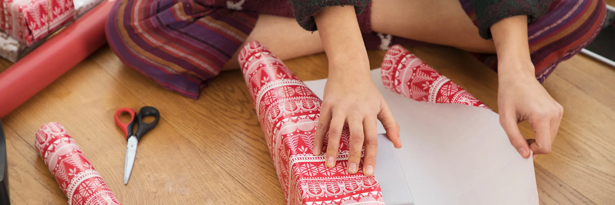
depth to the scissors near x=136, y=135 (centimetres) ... 104
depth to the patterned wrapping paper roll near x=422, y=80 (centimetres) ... 101
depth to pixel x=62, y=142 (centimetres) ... 96
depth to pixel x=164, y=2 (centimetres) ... 113
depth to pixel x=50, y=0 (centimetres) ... 109
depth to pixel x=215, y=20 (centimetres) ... 112
